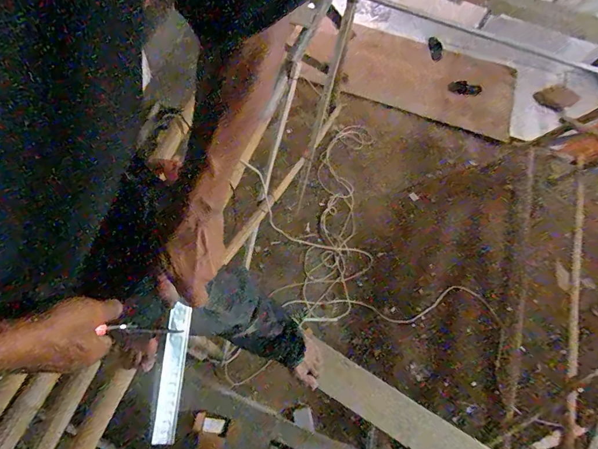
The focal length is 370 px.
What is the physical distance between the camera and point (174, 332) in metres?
0.409

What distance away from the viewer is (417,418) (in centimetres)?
108.4

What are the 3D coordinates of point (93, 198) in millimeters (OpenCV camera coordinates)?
(-194, -25, 334)

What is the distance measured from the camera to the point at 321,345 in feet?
3.567

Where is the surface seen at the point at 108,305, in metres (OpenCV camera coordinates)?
(-0.191, 0.080, 0.362)

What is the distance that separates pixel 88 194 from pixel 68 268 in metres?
0.071

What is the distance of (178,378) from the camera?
16.07 inches

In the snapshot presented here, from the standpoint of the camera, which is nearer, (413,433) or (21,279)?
(21,279)

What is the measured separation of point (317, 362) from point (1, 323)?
869 millimetres

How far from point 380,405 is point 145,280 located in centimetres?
87.7

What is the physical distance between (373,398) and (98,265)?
91.6 centimetres

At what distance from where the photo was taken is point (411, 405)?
43.02 inches

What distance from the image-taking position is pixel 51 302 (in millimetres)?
324

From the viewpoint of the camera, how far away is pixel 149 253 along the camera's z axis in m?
0.372

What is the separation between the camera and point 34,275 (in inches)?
12.35

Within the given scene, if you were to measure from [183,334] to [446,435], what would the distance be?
3.084 feet

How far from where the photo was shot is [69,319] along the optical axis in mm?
337

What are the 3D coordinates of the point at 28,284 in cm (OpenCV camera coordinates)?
(-23.8, 5.3, 31.1)

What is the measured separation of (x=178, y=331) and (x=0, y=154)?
24.3 centimetres
